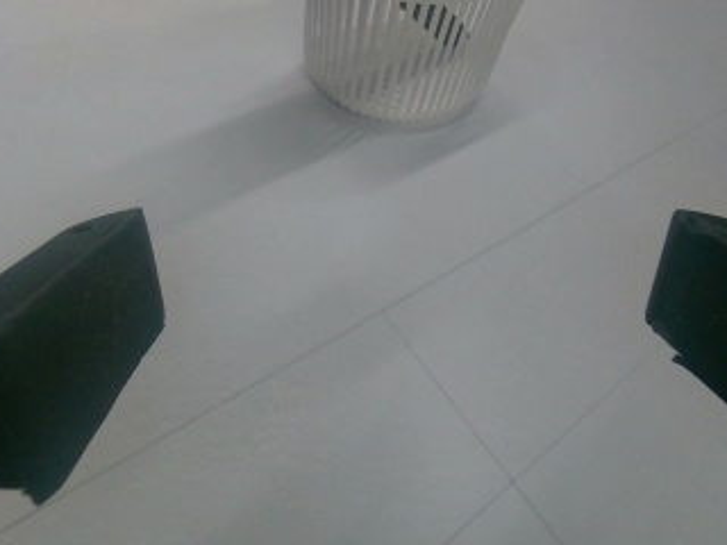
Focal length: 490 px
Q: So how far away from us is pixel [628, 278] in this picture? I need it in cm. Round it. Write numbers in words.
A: twenty-seven centimetres
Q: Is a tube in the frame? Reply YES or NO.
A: NO
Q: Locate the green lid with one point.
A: no green lid visible
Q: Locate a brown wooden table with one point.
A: not visible
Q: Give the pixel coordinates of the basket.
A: [407, 57]
